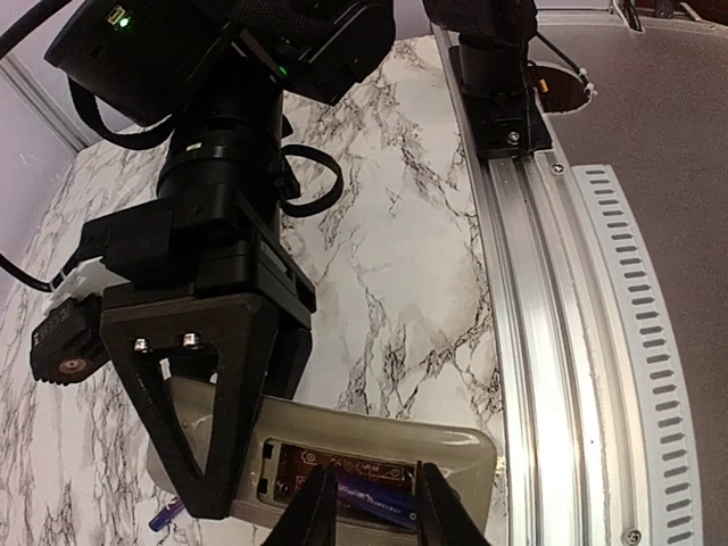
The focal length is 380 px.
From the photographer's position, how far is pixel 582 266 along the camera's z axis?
24.4 centimetres

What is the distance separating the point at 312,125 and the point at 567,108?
26.7cm

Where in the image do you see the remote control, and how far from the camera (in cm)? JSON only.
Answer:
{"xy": [455, 449], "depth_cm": 11.2}

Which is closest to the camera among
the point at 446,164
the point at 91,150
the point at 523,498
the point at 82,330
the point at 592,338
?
the point at 82,330

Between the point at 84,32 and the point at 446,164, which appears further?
the point at 446,164

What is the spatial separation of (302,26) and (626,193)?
270 mm

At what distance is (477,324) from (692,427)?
16.5 centimetres

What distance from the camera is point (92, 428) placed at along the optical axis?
0.280 m

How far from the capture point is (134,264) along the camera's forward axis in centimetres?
10.2

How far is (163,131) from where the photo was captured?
0.489 feet

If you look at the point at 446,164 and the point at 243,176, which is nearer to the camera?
the point at 243,176

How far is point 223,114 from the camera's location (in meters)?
0.147

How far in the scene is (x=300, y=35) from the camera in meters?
0.141

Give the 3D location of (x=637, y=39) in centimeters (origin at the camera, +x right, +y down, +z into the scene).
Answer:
(35.4, -32.1, 35.5)

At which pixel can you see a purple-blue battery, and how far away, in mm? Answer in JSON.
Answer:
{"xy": [373, 496], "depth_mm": 107}

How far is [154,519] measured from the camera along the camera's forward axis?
0.219 m

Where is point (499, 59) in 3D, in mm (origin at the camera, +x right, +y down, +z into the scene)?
(113, -194, 286)

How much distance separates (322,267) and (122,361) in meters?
0.195

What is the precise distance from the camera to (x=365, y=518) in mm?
108
